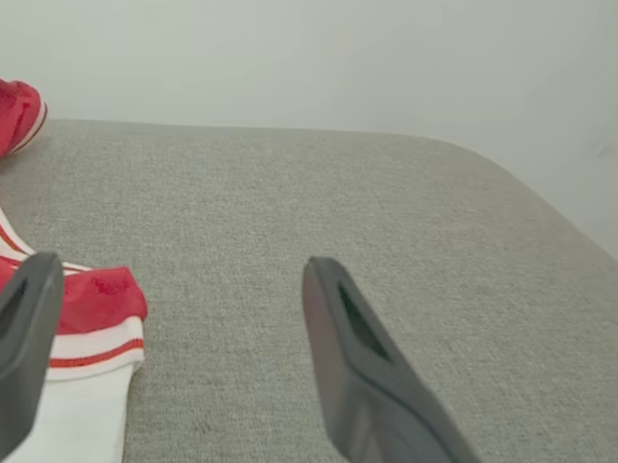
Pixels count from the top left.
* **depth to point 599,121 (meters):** 0.763
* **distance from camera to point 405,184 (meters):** 0.425
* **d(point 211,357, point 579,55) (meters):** 0.612
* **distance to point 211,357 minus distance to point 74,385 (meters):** 0.044
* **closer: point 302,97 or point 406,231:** point 406,231
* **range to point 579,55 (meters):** 0.706
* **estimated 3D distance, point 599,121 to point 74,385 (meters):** 0.715
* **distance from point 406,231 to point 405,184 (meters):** 0.070
